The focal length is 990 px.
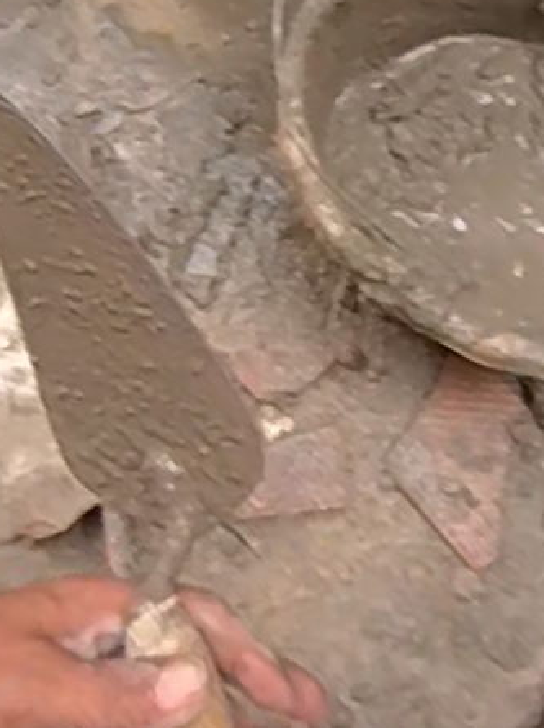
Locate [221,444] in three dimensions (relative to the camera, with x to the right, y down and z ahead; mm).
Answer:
(-16, 26, 321)

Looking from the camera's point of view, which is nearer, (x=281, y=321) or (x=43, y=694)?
(x=43, y=694)

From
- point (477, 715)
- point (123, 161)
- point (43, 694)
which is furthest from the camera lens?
point (123, 161)

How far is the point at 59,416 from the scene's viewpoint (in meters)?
0.361

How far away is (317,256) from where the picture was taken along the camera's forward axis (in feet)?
2.064

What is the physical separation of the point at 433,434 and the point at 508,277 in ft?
0.370

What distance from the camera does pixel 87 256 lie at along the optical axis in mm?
308

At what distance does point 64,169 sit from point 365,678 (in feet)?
1.308

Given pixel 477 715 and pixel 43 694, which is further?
pixel 477 715

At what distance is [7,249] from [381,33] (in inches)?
12.05

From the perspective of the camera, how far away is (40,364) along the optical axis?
34.7cm

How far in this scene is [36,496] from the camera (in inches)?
21.92

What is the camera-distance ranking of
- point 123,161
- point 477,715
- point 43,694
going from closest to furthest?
point 43,694
point 477,715
point 123,161

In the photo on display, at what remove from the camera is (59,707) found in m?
0.300

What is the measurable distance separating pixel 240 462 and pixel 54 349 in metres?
0.077

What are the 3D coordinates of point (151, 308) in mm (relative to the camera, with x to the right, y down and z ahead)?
(-38, -17, 307)

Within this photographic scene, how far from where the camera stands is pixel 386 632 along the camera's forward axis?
23.24 inches

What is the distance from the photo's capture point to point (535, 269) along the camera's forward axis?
54.1cm

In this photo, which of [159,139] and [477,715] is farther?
[159,139]

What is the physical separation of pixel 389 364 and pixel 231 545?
0.147 meters

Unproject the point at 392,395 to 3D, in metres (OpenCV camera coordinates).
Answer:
(0.075, 0.019, 0.612)

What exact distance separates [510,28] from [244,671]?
40.5cm

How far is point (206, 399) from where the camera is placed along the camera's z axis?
1.033ft
